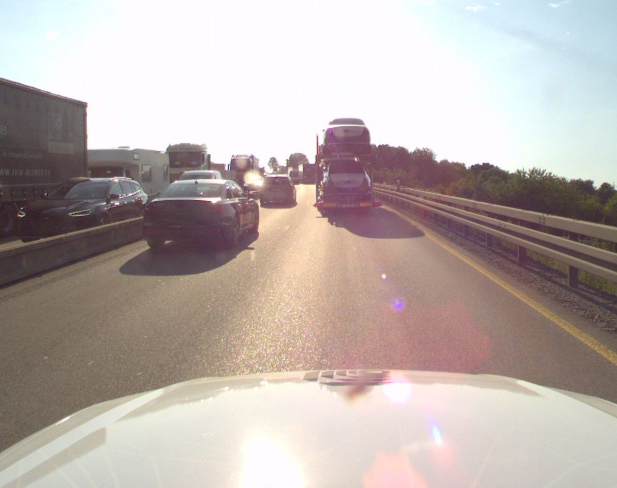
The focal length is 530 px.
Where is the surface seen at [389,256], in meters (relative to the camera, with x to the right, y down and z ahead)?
(1.52, 0.22, 9.82)

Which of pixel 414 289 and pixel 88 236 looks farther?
pixel 88 236

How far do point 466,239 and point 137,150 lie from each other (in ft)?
53.4

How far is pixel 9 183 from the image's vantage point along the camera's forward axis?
14.1 metres

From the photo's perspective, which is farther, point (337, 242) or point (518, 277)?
point (337, 242)

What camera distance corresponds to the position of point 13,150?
46.1ft

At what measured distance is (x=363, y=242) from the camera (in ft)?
38.9

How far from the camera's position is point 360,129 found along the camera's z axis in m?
19.1

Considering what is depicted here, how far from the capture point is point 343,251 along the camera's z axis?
10.5 metres

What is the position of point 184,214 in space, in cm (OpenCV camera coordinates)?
(-228, -57, 1005)

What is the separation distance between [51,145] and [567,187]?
248 ft

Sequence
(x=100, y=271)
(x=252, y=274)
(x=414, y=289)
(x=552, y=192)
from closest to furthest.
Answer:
1. (x=414, y=289)
2. (x=252, y=274)
3. (x=100, y=271)
4. (x=552, y=192)

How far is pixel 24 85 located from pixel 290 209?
1167 cm

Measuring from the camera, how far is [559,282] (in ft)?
24.0

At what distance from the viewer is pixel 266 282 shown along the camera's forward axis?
774cm

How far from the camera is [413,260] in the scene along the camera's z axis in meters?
9.21

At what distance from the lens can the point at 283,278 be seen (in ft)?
26.1

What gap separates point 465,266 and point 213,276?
158 inches

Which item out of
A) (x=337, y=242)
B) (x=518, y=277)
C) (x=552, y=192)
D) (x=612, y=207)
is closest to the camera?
(x=518, y=277)

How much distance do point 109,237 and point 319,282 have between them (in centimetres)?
601

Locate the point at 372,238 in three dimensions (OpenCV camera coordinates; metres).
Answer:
(1.55, -0.15, 12.56)

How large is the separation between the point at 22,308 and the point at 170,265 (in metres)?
3.00

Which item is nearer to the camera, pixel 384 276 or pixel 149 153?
pixel 384 276
